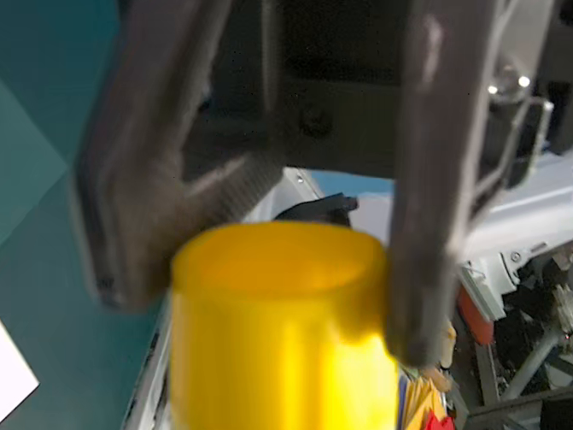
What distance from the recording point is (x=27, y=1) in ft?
1.369

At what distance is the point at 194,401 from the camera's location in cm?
6.4

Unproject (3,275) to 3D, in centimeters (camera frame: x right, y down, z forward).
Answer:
(-16.5, 3.3, 33.4)

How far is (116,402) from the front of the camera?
0.379 meters

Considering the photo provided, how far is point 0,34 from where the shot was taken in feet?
1.265

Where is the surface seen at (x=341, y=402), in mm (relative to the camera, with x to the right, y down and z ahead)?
(6, 18, 61)

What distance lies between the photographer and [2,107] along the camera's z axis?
0.367m

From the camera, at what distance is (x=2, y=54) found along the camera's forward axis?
1.249ft

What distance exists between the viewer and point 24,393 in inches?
12.79

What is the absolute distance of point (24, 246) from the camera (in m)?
0.353

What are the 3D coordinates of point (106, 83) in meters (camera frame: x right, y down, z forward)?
(-0.024, -0.016, 0.074)

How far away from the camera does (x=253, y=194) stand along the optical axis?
120 mm
